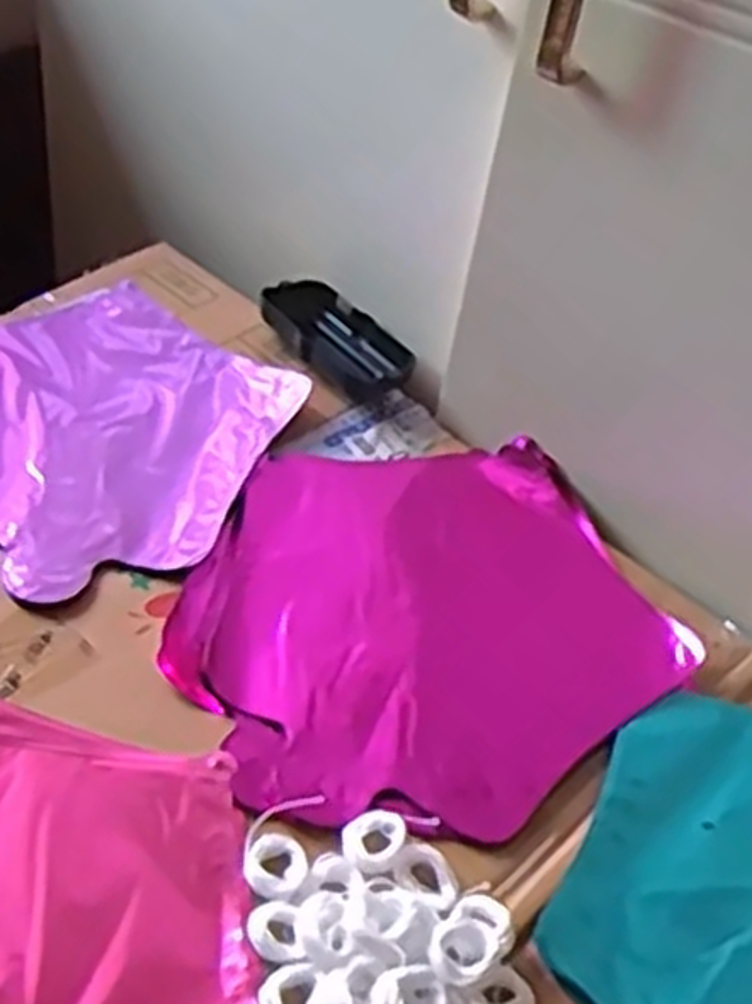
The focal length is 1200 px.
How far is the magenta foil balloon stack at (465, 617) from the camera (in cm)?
60.0
